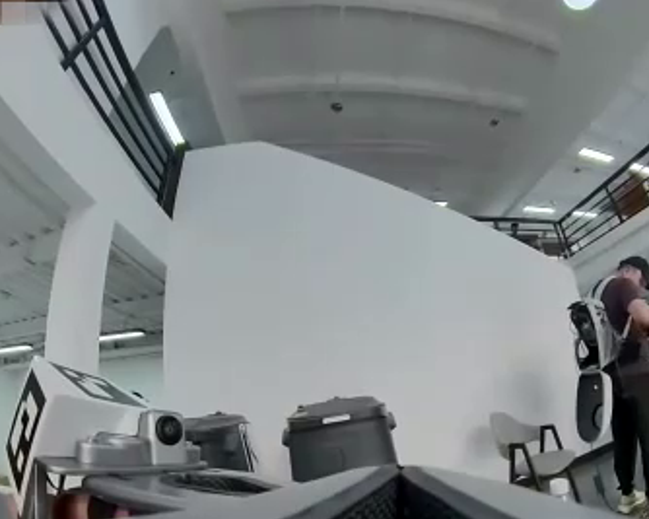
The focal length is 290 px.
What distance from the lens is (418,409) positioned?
1.84 metres

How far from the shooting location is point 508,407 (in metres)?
1.84

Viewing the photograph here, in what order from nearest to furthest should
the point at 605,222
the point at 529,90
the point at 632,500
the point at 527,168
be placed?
the point at 632,500
the point at 605,222
the point at 529,90
the point at 527,168

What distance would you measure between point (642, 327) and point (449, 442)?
5.000 feet

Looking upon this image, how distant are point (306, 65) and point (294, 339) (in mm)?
4359

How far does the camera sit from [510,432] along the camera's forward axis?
4.623ft

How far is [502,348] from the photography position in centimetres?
203.7

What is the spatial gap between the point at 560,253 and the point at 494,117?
9.870 ft

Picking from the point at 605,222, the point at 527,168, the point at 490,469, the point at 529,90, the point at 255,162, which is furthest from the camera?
the point at 527,168

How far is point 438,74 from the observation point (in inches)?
177.50

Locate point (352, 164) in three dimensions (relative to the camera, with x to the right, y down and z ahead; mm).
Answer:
(542, -2026, 6269)

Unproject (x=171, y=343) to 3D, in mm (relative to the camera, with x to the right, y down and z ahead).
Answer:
(-1151, 570, 2107)

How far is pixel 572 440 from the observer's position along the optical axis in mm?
1679

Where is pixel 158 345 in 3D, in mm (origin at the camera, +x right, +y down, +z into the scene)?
(-2636, 1213, 4387)

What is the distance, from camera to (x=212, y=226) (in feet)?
8.20

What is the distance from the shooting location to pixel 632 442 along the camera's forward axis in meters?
0.88

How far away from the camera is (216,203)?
2606mm

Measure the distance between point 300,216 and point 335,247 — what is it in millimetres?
400

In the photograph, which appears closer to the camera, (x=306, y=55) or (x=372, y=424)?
(x=372, y=424)

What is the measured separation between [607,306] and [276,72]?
207.22 inches

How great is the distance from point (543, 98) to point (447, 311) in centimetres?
516.0

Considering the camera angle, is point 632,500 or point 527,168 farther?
point 527,168

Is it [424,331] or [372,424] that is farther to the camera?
[424,331]
